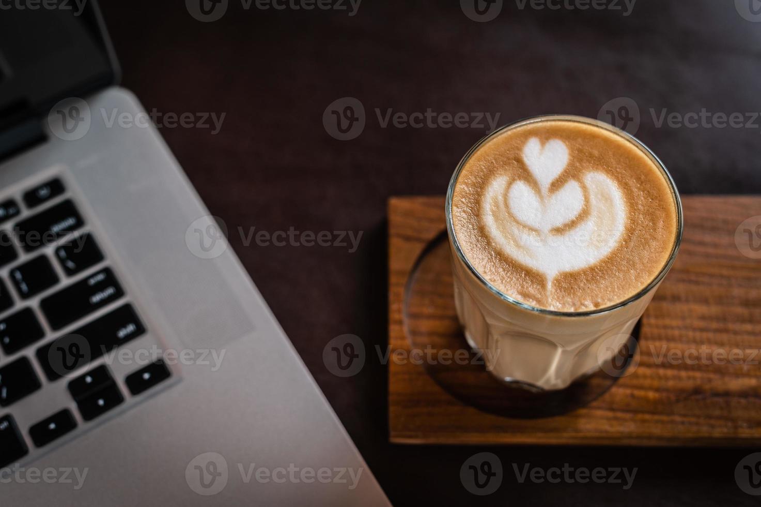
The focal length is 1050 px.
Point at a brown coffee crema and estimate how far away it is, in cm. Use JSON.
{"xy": [564, 214], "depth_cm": 38.0}
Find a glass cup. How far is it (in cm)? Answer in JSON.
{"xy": [544, 330], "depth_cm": 37.8}
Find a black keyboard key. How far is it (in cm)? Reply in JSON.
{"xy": [89, 342], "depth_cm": 39.6}
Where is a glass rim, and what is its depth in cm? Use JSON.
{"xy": [582, 121], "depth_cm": 39.3}
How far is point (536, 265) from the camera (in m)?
0.372
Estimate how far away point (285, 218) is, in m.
0.462
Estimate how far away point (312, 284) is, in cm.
44.8
